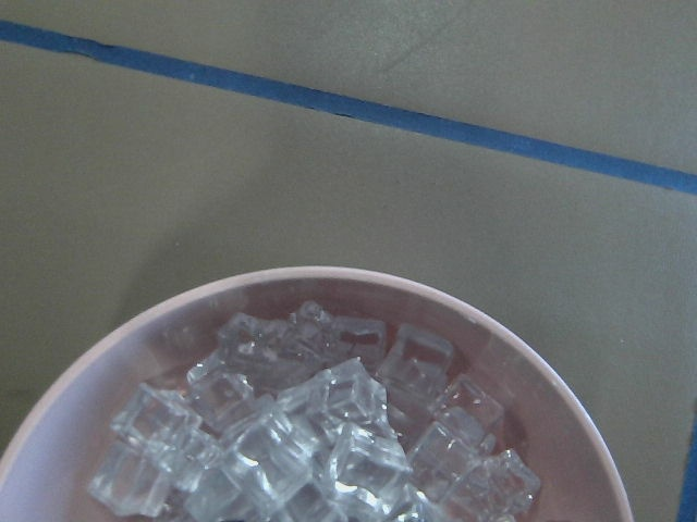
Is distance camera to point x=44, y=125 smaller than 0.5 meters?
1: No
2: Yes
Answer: 2
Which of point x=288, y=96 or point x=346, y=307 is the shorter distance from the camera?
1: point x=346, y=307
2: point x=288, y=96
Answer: 1
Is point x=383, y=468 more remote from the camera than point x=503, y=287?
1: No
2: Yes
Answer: 1
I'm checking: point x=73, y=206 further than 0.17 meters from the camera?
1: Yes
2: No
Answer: 1
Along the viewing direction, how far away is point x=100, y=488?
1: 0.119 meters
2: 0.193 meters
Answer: 2
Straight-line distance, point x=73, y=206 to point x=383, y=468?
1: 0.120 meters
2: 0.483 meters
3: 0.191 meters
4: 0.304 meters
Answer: 3
